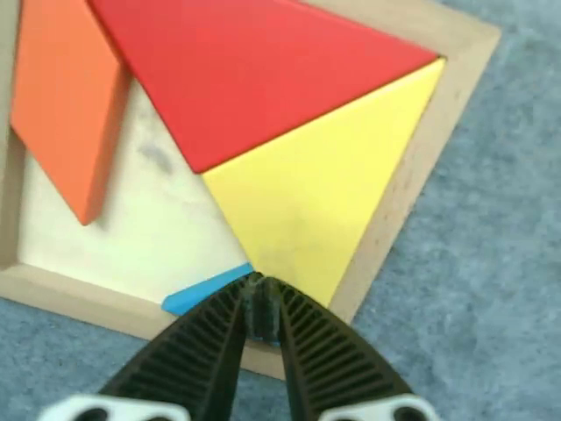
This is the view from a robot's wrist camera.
between the point at 398,264 and the point at 6,381 which is further from camera
=> The point at 6,381.
between the point at 135,350 and the point at 74,89 which is further from camera
=> The point at 135,350.
between the point at 415,267 and the point at 330,94 which is further from camera
=> The point at 415,267.
distance the point at 415,267 and the point at 74,89
Give it in millimetres. A rough figure will do.
=> About 99 mm.
Is it more than 160 mm from the camera to the point at 156,208? Return a boolean.
=> False
Q: distance between the point at 156,208 and the point at 398,264? Give it in millimetres. A rough figure will do.
=> About 69 mm.
